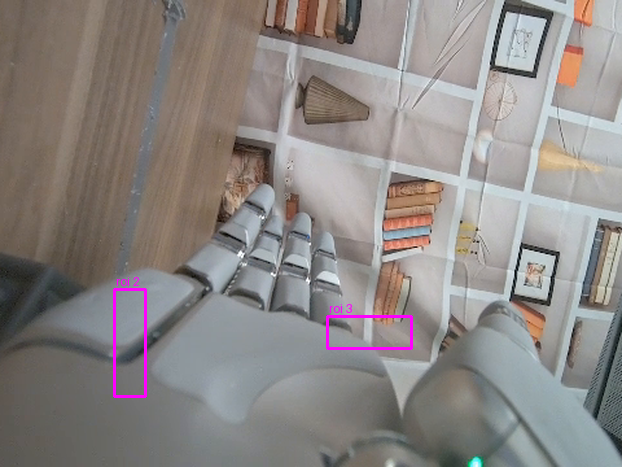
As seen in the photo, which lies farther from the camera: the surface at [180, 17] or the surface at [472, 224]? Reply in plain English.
The surface at [472, 224] is the more distant one.

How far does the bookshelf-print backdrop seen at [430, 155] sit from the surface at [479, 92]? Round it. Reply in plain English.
approx 0.14 m

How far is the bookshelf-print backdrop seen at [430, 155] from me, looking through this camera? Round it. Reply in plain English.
Around 0.54 m.

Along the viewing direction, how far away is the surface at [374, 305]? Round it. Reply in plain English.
0.57 m.

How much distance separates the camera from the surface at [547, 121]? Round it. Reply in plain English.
About 0.54 m.

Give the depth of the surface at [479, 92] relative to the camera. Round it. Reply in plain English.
Depth: 0.53 m.

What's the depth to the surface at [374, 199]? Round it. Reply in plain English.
Around 0.54 m.

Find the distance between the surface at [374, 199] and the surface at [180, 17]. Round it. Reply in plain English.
Estimated: 0.38 m.

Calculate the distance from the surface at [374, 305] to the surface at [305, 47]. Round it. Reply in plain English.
My estimate is 0.46 m.

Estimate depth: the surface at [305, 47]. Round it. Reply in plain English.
Roughly 0.52 m.

